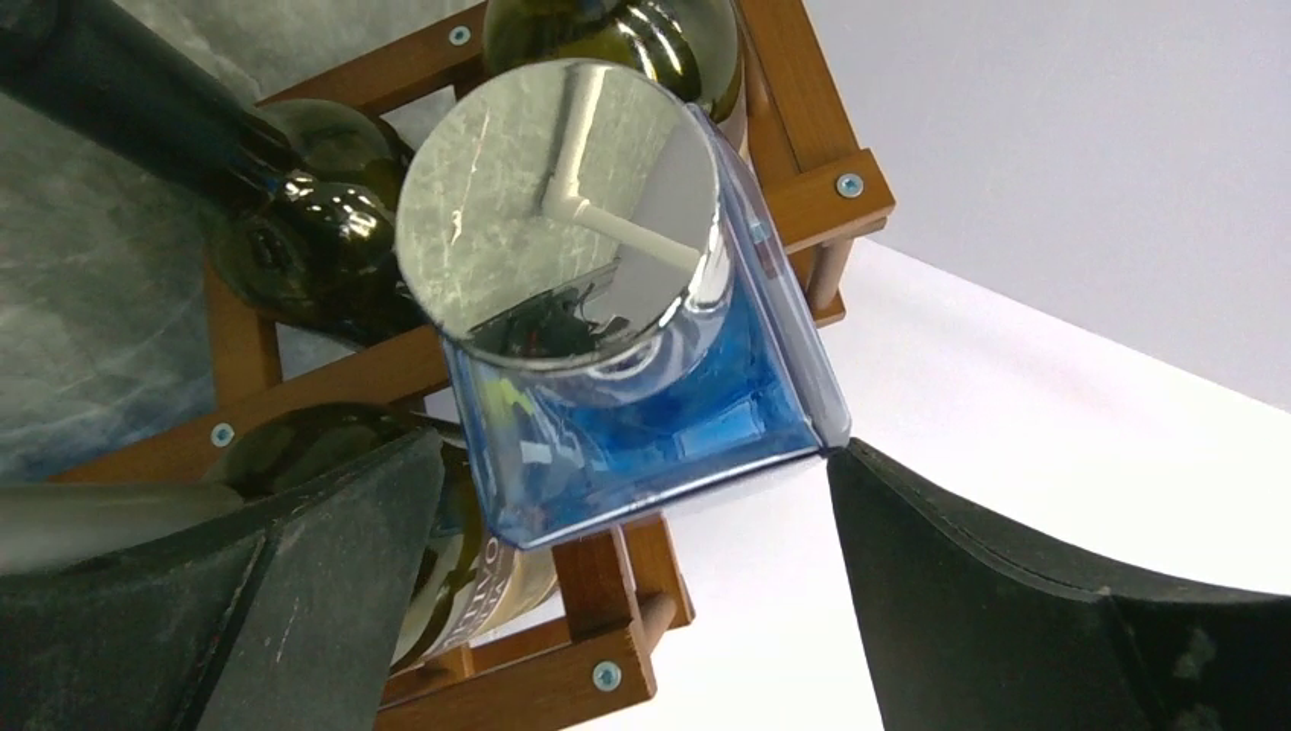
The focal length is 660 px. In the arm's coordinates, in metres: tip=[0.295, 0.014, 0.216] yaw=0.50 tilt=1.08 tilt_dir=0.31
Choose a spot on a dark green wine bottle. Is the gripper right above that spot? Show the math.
Dark green wine bottle: pixel (297, 163)
Spot straight below the gripper: (223, 237)
Gap right in the image ≈ 0.025 m
Gap up in the image ≈ 0.012 m
Image right, in the arm's axes = (cos(yaw), sin(yaw)) = (cos(0.50), sin(0.50)) = (0.878, 0.479)
Image up, in the arm's axes = (-sin(yaw), cos(yaw)) = (-0.479, 0.878)
Move = gap right × image right + gap up × image up = 0.025 × (0.878, 0.479) + 0.012 × (-0.479, 0.878) = (0.016, 0.023) m
Goal = tip + move = (0.295, 0.014) + (0.016, 0.023) = (0.311, 0.037) m
Length of the move = √(0.016² + 0.023²) = 0.028 m
Lined up (within 0.02 m)? 0.028 ≥ 0.02, so no
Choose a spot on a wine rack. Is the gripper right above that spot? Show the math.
Wine rack: pixel (539, 673)
Spot straight below the gripper: (223, 237)
Gap right in the image ≈ -0.049 m (measured parallel to the ground, though from here the point appears right of the landing spot)
Gap up in the image ≈ -0.058 m
Image right, in the arm's axes = (cos(yaw), sin(yaw)) = (cos(0.50), sin(0.50)) = (0.878, 0.479)
Image up, in the arm's axes = (-sin(yaw), cos(yaw)) = (-0.479, 0.878)
Move = gap right × image right + gap up × image up = -0.049 × (0.878, 0.479) + (-0.058) × (-0.479, 0.878) = (-0.015, -0.074) m
Goal = tip + move = (0.295, 0.014) + (-0.015, -0.074) = (0.280, -0.060) m
Length of the move = √((-0.015)² + (-0.074)²) = 0.076 m
Lined up (within 0.02 m)? 0.076 ≥ 0.02, so no
